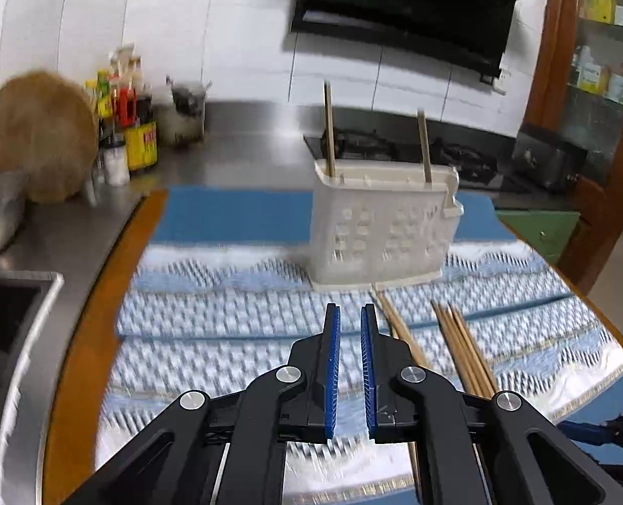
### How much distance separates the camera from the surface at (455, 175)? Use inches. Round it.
15 inches.

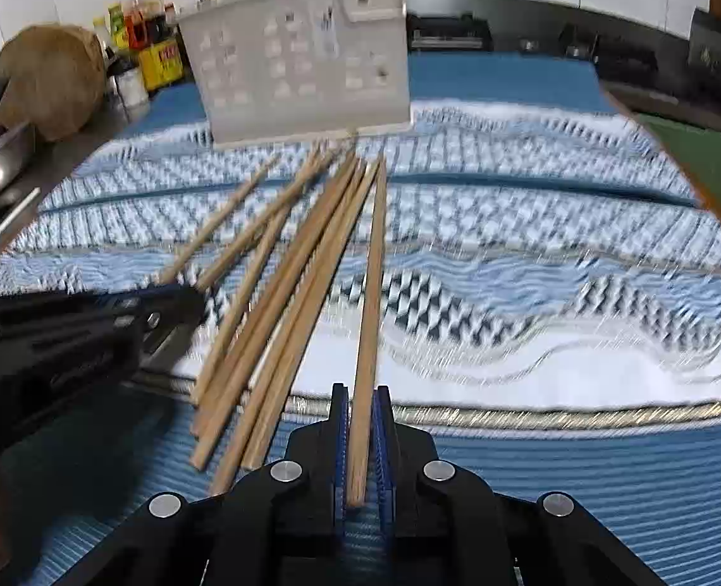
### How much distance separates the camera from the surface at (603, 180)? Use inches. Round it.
10 inches.

